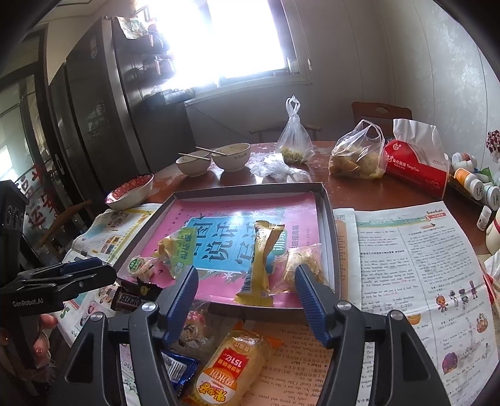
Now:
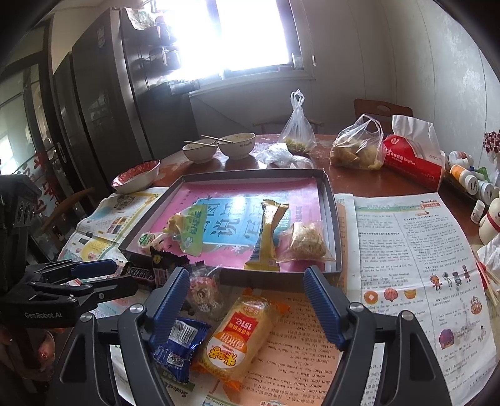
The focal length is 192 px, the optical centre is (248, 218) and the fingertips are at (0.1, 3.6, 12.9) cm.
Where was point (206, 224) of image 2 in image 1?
[197, 247]
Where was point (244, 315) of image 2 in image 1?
[234, 351]
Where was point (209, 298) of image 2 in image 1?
[198, 334]
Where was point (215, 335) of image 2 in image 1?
[204, 371]
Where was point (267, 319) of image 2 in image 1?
[258, 356]
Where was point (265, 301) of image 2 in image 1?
[256, 337]
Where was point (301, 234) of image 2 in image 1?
[295, 263]
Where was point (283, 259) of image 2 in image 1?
[276, 291]
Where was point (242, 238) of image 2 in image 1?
[234, 263]
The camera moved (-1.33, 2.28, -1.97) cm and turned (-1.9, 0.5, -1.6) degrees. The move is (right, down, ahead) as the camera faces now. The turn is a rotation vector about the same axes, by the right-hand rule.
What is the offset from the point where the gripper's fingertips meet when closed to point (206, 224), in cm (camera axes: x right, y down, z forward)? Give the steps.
In image 1: (197, 247)
Lens distortion: too large to triangulate
Depth by eye: about 30.6 cm
Right of the camera = (x - centre x) * depth / focal length = (206 - 248) * 30.6 / 192 = -6.7 cm
Down from the camera = (y - centre y) * depth / focal length = (224 - 218) * 30.6 / 192 = 1.0 cm
From the fingertips = (right, down, depth) - fingertips = (-6.7, 1.0, 30.6) - (0.1, 3.6, 12.9) = (-6.8, -2.6, 17.7) cm
Between the fingers? no
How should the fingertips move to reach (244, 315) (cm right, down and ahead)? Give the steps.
In image 1: (234, 351)
Lens distortion: too large to triangulate
Depth by eye: about 16.5 cm
Right of the camera: about -0.4 cm
Down from the camera: about 9.2 cm
From the fingertips = (right, down, depth) - fingertips = (-0.4, 9.2, 16.5) - (0.1, 3.6, 12.9) = (-0.5, 5.6, 3.6) cm
Between the fingers? no
